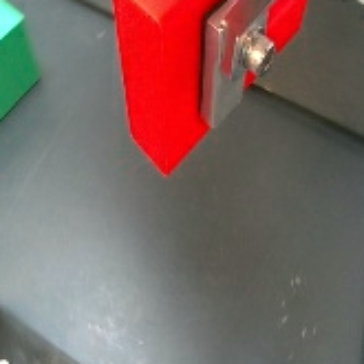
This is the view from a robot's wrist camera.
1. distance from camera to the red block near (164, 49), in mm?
Around 102 mm.
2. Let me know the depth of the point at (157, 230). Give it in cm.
24.6 cm from the camera.
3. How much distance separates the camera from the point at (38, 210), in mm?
Around 247 mm.
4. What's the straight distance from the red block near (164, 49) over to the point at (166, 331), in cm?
That's roughly 15.5 cm.
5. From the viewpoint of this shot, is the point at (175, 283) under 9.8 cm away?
No
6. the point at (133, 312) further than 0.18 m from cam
Yes
